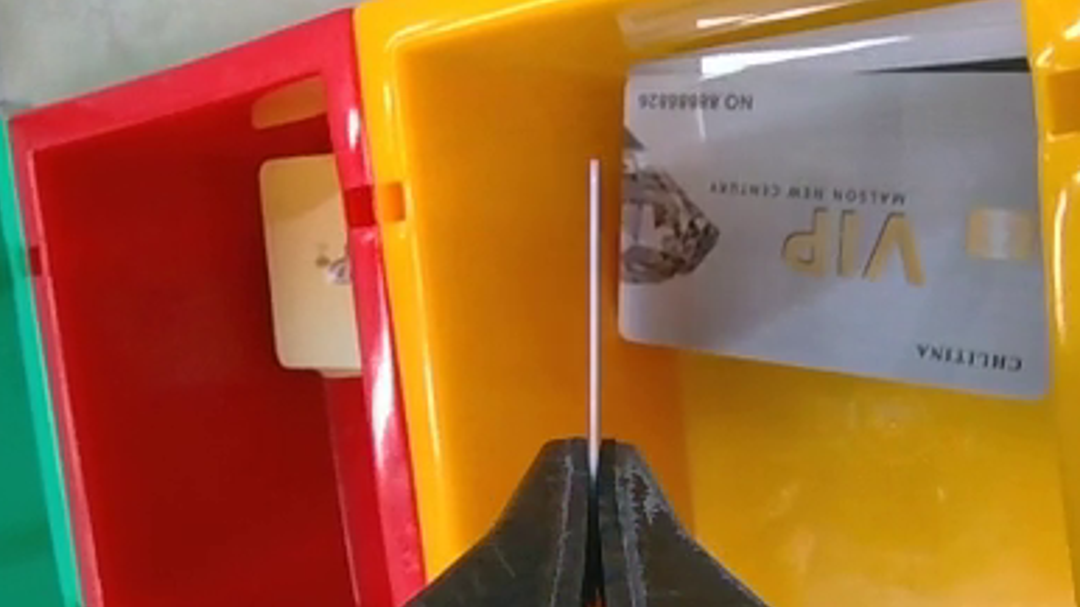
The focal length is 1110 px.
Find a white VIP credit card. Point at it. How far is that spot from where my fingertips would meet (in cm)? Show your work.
Where the fingertips would meet: at (596, 471), depth ~ 14.9 cm
White VIP credit card: at (837, 222), depth ~ 19.7 cm
Forward = object depth - fingertip depth = 19.7 - 14.9 = 4.8 cm
Right of the fingertips ~ 4.3 cm
Down from the fingertips ~ -3.9 cm
Total distance = sqrt(forward**2 + right**2 + down**2) = sqrt(4.8**2 + 4.3**2 + (-3.9)**2) = 7.5 cm
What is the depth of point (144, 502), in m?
0.269
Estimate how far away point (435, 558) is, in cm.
19.3
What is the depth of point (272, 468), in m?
0.299
